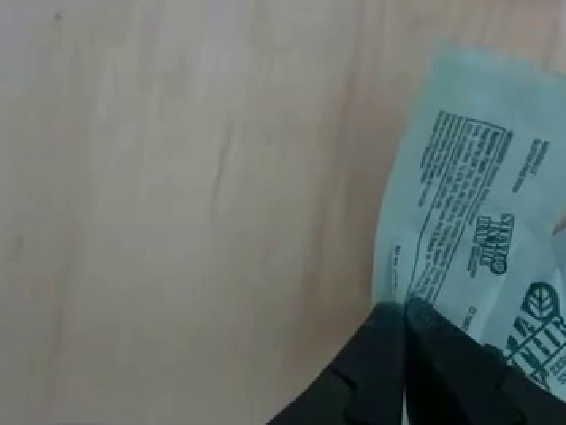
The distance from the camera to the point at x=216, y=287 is 0.11 meters.
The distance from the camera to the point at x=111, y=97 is 0.11 meters.
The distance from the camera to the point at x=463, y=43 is 0.11 meters.
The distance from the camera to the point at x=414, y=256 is 0.10 meters.
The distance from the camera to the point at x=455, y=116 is 0.10 meters.
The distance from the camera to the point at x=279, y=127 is 0.11 meters.
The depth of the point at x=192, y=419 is 0.11 meters.
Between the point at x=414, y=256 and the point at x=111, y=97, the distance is 0.07 meters.
